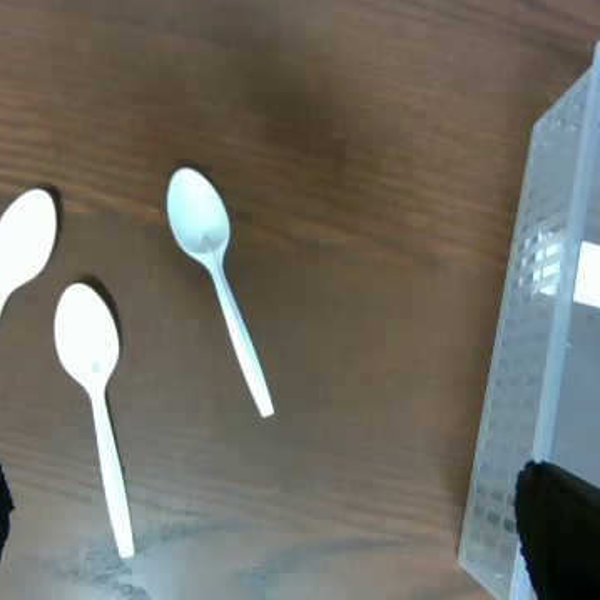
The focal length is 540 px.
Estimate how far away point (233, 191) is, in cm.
37.3
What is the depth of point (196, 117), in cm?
37.9
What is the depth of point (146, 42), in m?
0.38
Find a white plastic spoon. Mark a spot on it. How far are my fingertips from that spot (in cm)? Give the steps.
Where the fingertips would meet: pixel (251, 493), depth ≈ 9.5 cm
White plastic spoon: pixel (198, 218), depth ≈ 35.8 cm
Forward = object depth - fingertip depth = 35.8 - 9.5 = 26.3 cm
Right of the fingertips ≈ -3.8 cm
Down from the fingertips ≈ -8.9 cm
Total distance = √(forward² + right² + down²) = √(26.3² + (-3.8)² + (-8.9)²) = 28.0 cm
